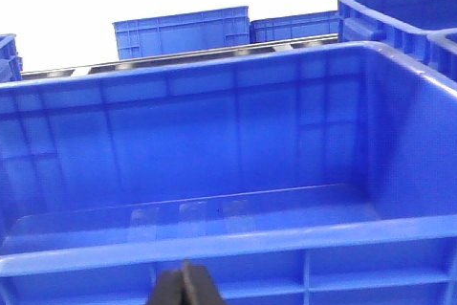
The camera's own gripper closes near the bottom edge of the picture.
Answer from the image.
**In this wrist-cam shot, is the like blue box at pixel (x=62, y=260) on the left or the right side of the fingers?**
Left

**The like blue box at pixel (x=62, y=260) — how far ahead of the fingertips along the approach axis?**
Around 3.5 inches

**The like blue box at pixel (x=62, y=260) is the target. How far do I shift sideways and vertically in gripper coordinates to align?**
Left by 2.1 inches, down by 1.6 inches

